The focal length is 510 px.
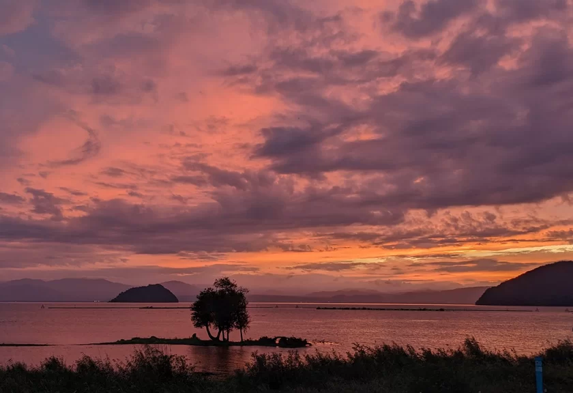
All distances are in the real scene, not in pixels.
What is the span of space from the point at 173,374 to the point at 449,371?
1359cm

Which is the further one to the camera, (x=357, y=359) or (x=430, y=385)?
(x=357, y=359)

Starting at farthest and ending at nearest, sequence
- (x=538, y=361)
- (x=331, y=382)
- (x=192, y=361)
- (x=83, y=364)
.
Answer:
(x=192, y=361)
(x=83, y=364)
(x=331, y=382)
(x=538, y=361)

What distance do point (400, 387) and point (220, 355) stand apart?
184 ft

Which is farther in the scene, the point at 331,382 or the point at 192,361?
the point at 192,361

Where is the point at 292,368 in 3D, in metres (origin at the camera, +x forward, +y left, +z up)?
(25.75, -0.33, -8.74)

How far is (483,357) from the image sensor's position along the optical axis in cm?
3266

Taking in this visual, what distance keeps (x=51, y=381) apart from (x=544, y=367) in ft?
82.0

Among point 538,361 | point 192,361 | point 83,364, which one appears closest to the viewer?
point 538,361

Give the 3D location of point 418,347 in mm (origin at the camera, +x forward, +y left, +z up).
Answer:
(76562, -19984, -22875)

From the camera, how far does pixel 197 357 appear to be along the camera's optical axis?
69.5 meters

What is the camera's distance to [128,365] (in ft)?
90.5

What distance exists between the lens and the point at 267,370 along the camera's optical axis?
25.3 meters

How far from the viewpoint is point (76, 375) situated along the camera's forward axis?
2673 cm

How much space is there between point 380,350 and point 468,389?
42.8 ft

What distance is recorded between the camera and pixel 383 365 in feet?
96.1

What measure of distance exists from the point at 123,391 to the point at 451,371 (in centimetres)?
1437

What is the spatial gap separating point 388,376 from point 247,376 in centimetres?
704

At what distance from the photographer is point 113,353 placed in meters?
69.3

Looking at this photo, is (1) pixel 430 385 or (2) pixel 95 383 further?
(2) pixel 95 383

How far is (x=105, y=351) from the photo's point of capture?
71.9 meters

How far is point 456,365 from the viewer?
25.5 metres

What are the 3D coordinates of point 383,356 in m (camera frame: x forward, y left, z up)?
(31.39, -6.03, -9.93)
